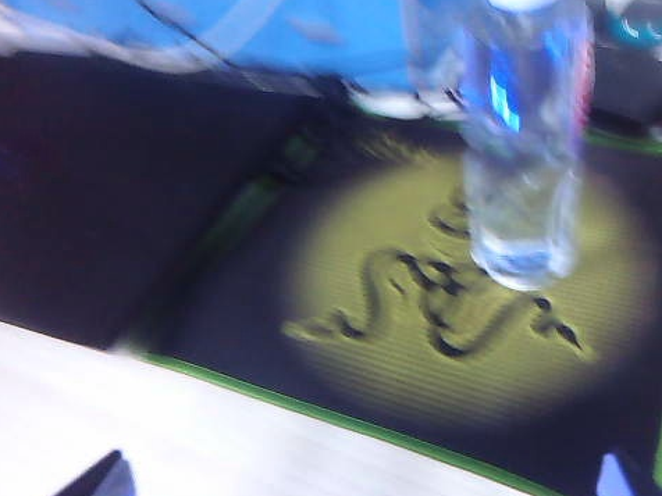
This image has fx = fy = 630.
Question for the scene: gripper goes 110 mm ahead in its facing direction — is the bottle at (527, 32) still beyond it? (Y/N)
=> Y
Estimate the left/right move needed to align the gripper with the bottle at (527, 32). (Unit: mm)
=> 47 to the right
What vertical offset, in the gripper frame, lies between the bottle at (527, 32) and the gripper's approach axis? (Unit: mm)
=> 5 up
